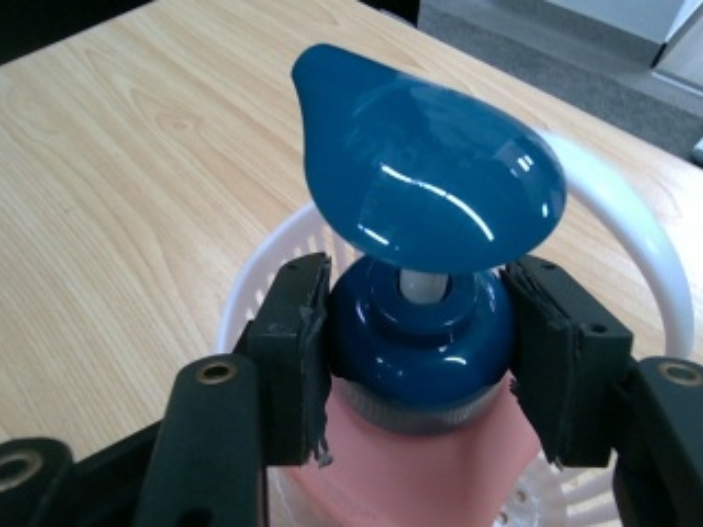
- point (12, 187) observed depth (cm): 30.6
- point (420, 367) to point (271, 214) dist (cm): 22.4
- point (271, 214) depth (cm): 28.3
- point (440, 36) to point (12, 187) straight line (cm): 142.5
- point (420, 367) distance from viewpoint (cm): 7.1
